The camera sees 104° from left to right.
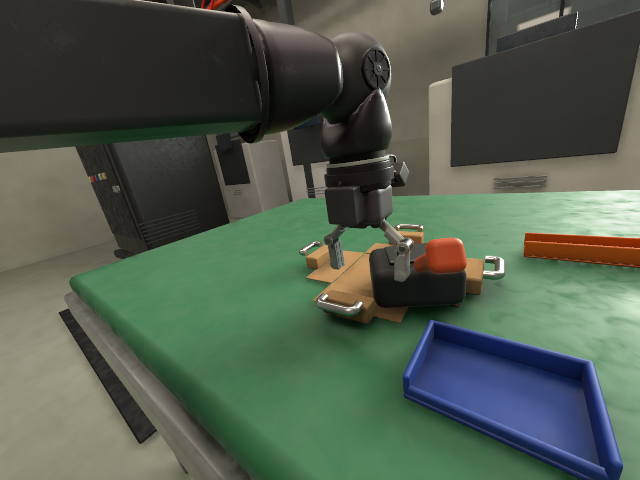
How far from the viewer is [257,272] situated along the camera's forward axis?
1.805ft

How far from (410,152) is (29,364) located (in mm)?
5261

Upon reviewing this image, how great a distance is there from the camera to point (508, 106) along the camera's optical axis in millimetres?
2053

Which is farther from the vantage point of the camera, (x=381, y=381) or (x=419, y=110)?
(x=419, y=110)

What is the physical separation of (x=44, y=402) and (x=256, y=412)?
2026 mm

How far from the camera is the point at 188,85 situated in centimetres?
14.4

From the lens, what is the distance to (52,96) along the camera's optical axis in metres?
0.117

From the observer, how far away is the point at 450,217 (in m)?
0.716

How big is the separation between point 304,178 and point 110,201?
2.642 metres

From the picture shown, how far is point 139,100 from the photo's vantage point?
0.439 ft

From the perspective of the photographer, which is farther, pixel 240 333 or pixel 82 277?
pixel 82 277

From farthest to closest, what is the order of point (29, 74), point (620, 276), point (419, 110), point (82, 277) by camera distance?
1. point (419, 110)
2. point (82, 277)
3. point (620, 276)
4. point (29, 74)

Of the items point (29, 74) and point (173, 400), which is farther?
point (173, 400)

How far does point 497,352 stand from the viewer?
0.818ft

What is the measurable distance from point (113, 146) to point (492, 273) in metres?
3.675

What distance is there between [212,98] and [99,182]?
14.350ft

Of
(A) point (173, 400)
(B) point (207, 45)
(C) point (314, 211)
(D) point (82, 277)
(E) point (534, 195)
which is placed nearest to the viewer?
(B) point (207, 45)

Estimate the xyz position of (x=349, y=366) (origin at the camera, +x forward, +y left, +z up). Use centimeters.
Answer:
(27.4, -3.2, -13.8)

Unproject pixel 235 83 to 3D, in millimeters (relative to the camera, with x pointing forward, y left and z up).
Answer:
(156, 52, 97)

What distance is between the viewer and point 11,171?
4.287 m

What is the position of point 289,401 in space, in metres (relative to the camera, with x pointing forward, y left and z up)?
(0.245, 0.030, -0.157)

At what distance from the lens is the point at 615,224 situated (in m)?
0.513

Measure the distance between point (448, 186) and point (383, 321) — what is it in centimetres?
259.6
